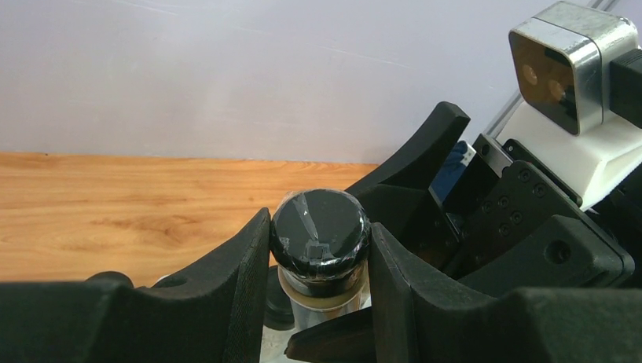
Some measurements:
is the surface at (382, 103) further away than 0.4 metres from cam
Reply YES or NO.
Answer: YES
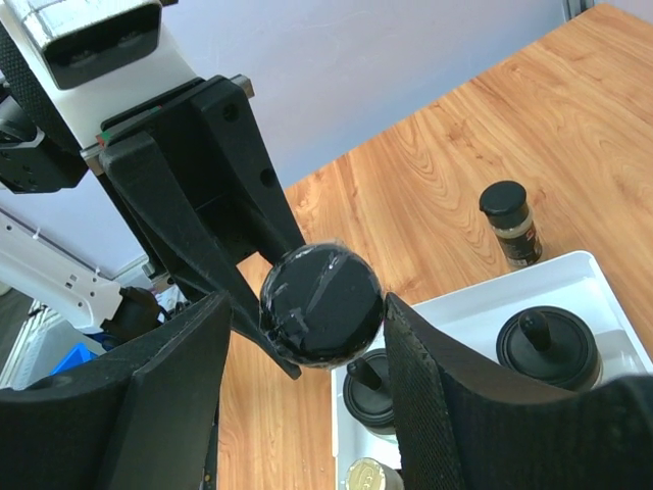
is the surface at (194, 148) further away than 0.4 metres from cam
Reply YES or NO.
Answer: NO
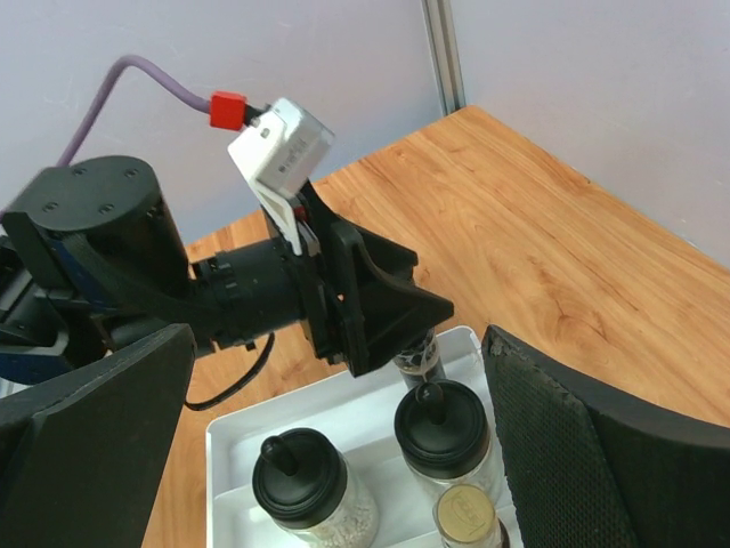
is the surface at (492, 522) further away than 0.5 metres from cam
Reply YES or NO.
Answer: NO
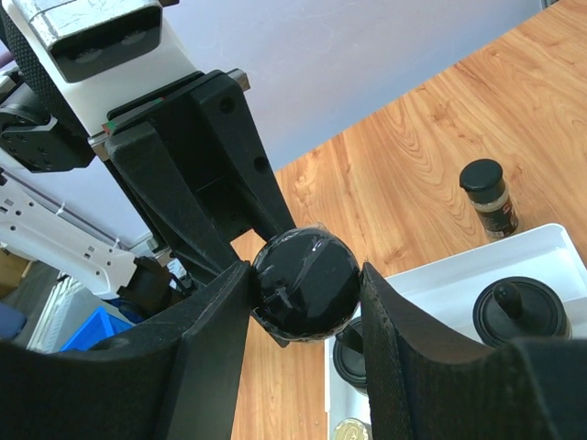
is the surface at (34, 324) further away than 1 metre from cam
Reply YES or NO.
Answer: YES
